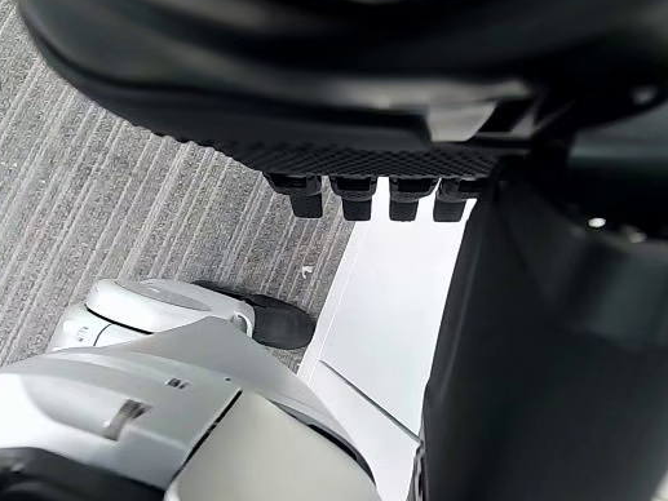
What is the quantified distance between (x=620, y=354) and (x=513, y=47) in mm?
40

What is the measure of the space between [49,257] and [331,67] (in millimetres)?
644

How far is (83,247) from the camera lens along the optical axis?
57.7cm

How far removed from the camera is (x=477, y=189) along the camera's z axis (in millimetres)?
93

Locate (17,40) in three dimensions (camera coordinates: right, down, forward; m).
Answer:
(-0.426, -0.284, 0.576)

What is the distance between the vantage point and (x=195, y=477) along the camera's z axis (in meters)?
0.06

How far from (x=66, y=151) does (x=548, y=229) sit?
0.68m

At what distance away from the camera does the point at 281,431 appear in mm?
77

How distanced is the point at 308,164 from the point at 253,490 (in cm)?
6.0

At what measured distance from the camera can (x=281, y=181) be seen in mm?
115

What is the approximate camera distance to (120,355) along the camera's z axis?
82 millimetres

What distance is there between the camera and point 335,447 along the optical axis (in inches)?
3.27

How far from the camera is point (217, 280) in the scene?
0.61 m

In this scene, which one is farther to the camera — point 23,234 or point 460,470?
point 23,234

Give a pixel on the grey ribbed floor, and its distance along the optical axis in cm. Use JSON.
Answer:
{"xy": [100, 190], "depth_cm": 58.5}

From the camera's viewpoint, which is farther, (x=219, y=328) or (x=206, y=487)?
(x=219, y=328)

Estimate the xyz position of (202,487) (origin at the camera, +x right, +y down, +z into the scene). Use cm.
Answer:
(-1.8, 3.3, 5.5)

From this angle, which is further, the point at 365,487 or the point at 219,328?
the point at 219,328
